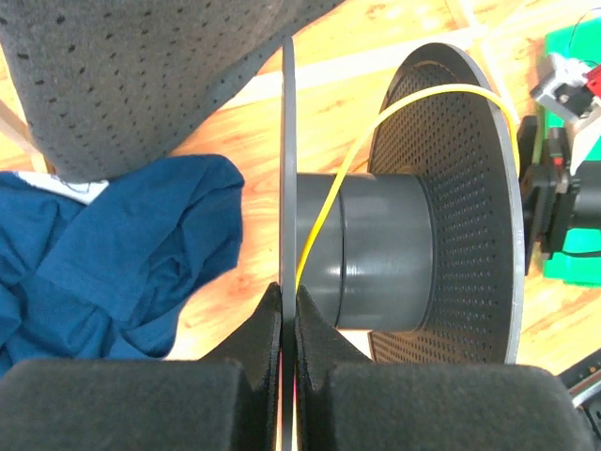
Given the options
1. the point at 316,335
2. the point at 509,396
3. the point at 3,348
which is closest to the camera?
the point at 509,396

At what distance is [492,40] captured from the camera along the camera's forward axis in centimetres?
61.1

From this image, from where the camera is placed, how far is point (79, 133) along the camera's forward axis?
262 mm

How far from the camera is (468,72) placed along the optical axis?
15.1cm

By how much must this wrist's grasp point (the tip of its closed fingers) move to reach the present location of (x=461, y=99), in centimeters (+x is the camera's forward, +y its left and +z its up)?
(0.6, -6.5, 6.8)

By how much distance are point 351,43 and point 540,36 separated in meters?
0.312

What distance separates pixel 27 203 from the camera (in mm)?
397

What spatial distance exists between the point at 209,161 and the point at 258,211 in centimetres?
9.3

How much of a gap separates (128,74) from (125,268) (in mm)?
212

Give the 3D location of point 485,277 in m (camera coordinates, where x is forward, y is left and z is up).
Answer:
(0.136, -0.061, -0.017)

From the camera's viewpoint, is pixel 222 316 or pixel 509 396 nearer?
pixel 509 396

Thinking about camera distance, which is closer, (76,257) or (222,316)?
(76,257)

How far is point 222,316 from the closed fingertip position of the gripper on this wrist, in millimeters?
334

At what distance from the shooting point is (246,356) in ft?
0.255

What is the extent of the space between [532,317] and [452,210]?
47.4 cm

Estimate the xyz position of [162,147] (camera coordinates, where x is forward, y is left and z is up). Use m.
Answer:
(0.425, 0.146, 0.083)

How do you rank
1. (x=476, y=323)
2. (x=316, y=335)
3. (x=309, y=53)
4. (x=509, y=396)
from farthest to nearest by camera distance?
(x=309, y=53) > (x=476, y=323) > (x=316, y=335) > (x=509, y=396)

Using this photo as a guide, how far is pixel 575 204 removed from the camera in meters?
0.319

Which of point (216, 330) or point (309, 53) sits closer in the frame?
point (216, 330)

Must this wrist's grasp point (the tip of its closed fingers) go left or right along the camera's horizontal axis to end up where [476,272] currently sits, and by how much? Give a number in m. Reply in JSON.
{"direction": "right", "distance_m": 0.065}

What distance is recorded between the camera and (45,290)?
0.405 metres

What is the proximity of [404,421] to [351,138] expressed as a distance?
52.4 centimetres

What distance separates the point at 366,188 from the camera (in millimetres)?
183

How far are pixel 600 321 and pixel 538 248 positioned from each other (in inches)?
5.28

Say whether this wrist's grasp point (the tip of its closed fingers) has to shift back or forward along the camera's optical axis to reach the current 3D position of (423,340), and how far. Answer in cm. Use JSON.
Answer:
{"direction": "forward", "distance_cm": 2.7}

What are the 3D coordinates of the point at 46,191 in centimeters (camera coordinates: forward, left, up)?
(41.0, 26.3, 3.6)

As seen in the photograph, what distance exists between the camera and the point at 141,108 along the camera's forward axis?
314 millimetres
